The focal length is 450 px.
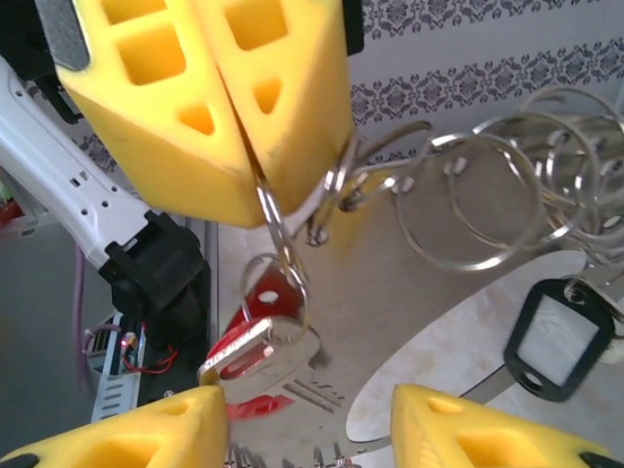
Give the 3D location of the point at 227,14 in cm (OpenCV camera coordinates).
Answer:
(-1.4, -3.8, 7.6)

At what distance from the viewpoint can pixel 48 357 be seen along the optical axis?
1.627 feet

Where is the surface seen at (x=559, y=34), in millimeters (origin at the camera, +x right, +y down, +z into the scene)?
(380, -307, 685)

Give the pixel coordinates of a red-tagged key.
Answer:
(252, 341)

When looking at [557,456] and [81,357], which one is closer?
[557,456]

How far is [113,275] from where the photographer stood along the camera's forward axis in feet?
1.309

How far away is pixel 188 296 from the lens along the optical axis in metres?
0.451

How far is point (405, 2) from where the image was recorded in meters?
0.617

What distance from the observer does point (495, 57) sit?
2.271ft

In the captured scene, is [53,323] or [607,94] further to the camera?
[607,94]

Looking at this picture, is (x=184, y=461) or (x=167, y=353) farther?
(x=167, y=353)

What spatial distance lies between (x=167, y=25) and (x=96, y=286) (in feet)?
1.883

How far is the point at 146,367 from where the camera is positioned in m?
0.466

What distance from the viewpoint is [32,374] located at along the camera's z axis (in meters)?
0.482

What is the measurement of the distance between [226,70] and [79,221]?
359 mm

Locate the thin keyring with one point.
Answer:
[269, 217]

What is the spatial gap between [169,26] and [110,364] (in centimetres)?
48.9

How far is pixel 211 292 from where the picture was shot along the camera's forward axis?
0.545 m

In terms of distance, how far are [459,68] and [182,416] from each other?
2.390 ft
